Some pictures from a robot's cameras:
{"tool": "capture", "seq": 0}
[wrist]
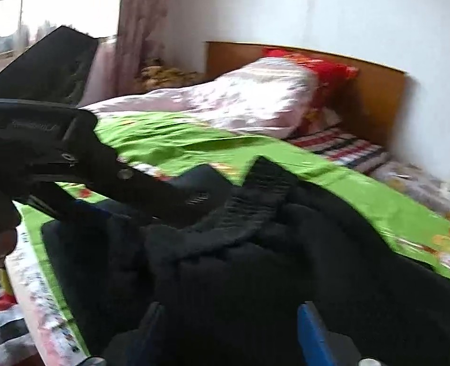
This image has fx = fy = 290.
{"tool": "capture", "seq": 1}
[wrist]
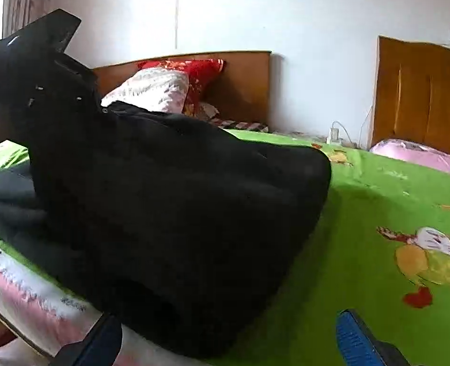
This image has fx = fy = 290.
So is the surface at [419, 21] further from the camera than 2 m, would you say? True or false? False
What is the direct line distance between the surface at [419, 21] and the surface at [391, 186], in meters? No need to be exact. 1.5 m
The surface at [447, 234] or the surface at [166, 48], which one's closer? The surface at [447, 234]
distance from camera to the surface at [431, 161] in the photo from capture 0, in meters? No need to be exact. 1.3 m
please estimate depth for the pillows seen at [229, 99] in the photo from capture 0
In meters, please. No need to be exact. 1.5 m
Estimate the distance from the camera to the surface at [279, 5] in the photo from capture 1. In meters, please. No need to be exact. 1.5 m
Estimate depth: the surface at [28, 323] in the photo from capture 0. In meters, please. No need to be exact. 0.2 m
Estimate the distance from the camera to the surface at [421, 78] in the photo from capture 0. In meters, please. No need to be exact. 1.2 m
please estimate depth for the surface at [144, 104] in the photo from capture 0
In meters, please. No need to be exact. 1.4 m
